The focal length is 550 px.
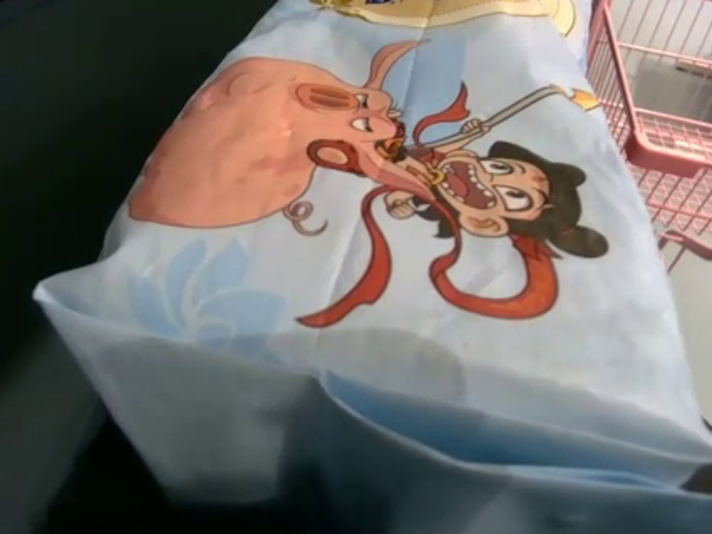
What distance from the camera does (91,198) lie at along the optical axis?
23.2 centimetres

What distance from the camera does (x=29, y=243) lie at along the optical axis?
21.0 centimetres

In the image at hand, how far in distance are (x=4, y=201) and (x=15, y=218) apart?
0.011m

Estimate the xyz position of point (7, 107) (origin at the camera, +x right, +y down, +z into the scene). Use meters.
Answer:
(-0.167, -0.076, 0.257)

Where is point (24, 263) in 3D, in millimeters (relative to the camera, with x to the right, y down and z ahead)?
(-126, -1, 204)

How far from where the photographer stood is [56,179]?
0.234m

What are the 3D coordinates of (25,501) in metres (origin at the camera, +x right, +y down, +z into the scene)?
(-0.094, 0.067, 0.152)

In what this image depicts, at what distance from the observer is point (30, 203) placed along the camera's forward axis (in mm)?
223

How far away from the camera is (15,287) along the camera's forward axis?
0.196 metres

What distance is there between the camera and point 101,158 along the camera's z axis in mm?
249

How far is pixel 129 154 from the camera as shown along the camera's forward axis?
0.835 ft

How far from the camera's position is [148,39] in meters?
0.322

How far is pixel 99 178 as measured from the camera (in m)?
0.241
